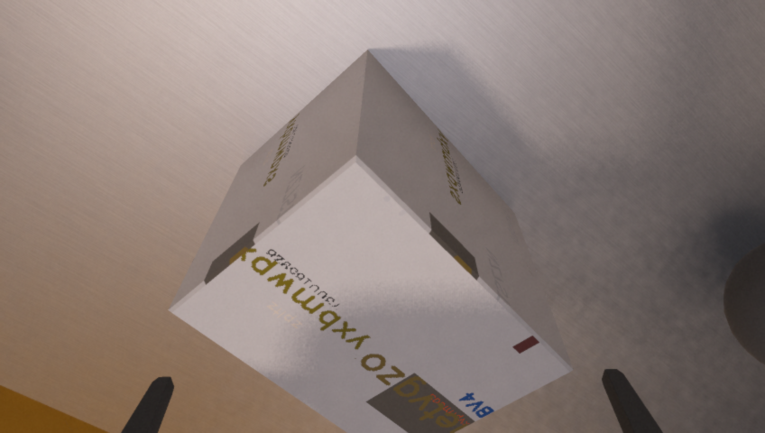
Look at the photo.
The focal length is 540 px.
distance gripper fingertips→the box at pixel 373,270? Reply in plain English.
The separation between the fingertips and the box at pixel 373,270 measures 3.1 cm.
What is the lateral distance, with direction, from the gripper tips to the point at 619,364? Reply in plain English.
I need to move sideways to line up with the point at 619,364, and the move is 10.4 cm right.
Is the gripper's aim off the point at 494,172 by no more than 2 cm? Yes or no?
no
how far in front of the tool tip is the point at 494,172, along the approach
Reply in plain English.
Along where the gripper points, the separation between its tips and the point at 494,172 is 7.8 cm.
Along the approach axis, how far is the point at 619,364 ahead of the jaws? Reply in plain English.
The approach depth from the fingertips to the point at 619,364 is about 7.5 cm.
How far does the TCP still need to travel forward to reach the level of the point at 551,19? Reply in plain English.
Only counting the approach direction, the point at 551,19 is forward of the fingertip plane by 7.8 cm.
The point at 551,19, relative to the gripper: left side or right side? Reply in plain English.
In the photo, the point at 551,19 is found to the right of the gripper.
